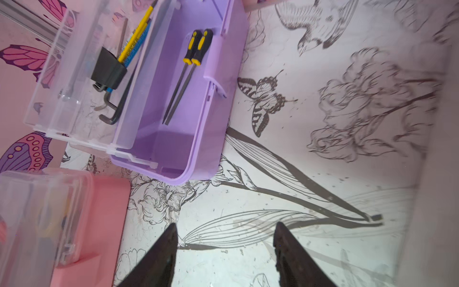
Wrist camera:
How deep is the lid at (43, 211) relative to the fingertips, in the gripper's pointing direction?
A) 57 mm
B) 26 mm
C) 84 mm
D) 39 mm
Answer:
C) 84 mm
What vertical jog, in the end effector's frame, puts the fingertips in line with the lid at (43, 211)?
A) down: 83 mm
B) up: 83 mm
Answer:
A) down: 83 mm
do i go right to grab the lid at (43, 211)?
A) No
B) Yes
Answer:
A) No
